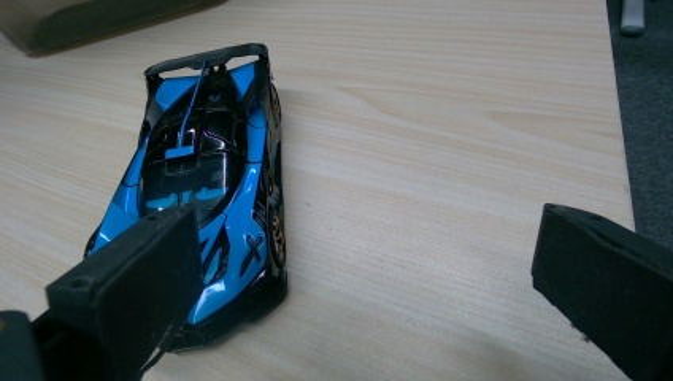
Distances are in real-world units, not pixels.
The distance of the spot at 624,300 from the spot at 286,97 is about 19cm.
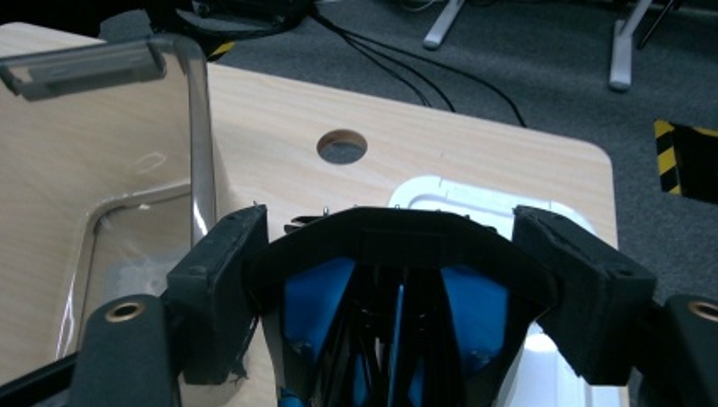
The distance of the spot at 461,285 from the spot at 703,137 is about 164cm.
